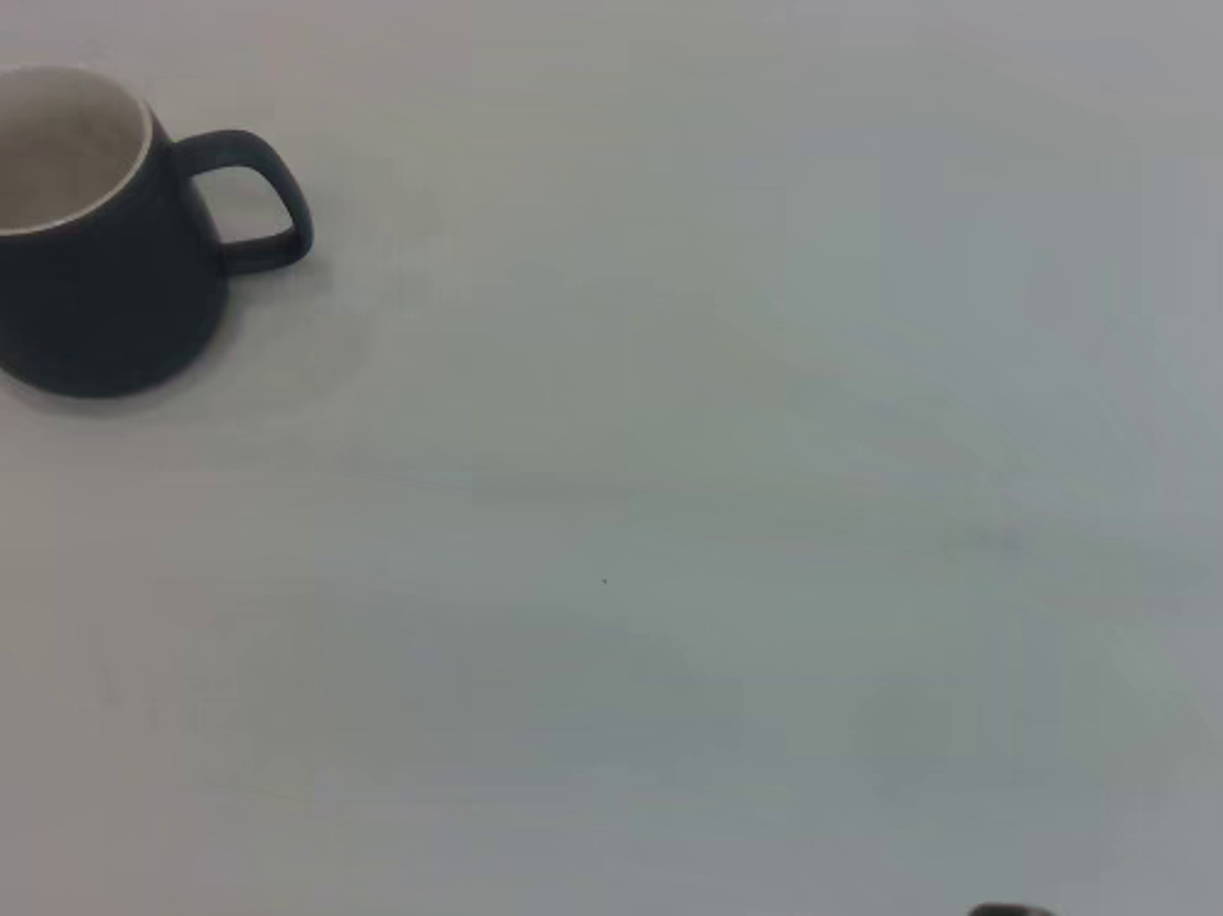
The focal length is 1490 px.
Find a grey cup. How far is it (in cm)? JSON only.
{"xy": [99, 244], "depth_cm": 49.0}
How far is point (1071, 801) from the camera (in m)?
0.50
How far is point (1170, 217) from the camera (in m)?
0.62
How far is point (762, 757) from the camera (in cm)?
49.8
